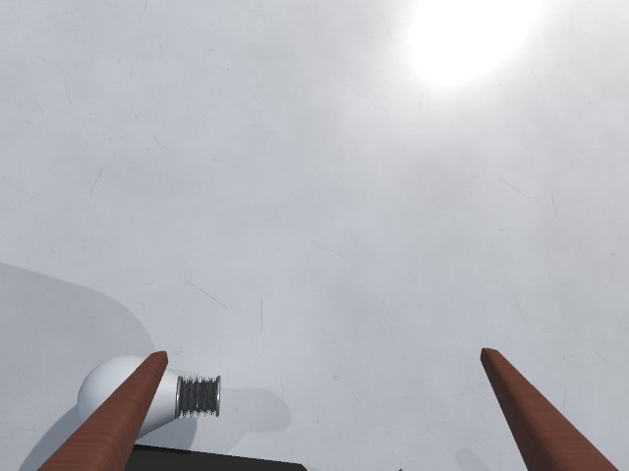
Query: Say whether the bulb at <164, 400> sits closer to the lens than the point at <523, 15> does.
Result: yes
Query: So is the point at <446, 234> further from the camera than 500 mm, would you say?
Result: no
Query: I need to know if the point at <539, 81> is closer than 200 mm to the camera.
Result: no
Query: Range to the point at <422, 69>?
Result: Close to 280 mm.
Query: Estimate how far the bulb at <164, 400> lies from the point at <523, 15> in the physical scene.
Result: Roughly 323 mm.
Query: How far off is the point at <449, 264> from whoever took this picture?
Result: About 248 mm from the camera.
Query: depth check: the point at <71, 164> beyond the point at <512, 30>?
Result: no
